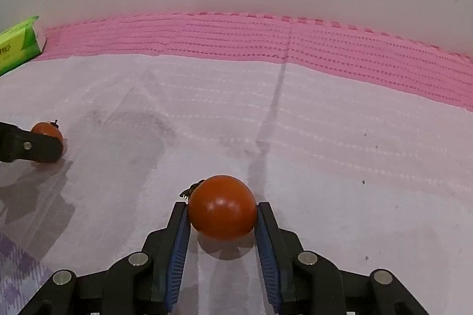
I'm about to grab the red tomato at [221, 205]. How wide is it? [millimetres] 30
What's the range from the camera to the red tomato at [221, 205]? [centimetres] 10.7
